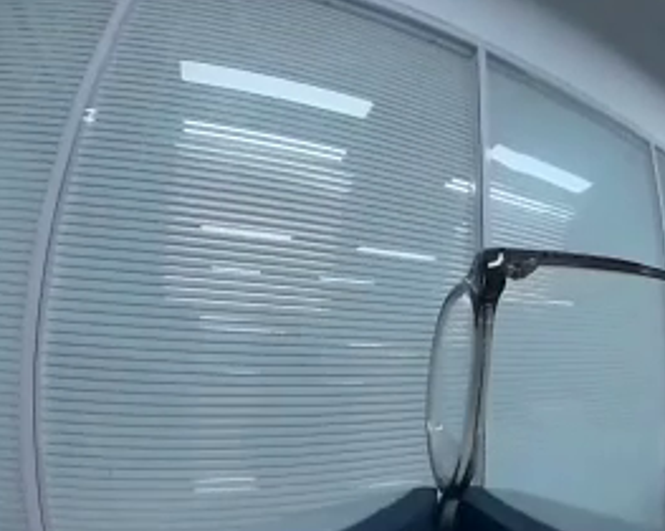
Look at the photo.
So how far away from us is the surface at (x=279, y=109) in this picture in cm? 99.5 centimeters
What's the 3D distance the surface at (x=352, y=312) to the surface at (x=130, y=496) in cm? 64.4 centimeters
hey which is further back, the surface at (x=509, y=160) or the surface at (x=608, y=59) the surface at (x=608, y=59)
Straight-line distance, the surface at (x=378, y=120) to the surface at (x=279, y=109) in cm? 27.3 centimeters
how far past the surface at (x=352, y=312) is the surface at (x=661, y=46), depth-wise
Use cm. 82.6 centimeters
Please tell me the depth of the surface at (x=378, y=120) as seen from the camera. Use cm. 106.4 centimeters
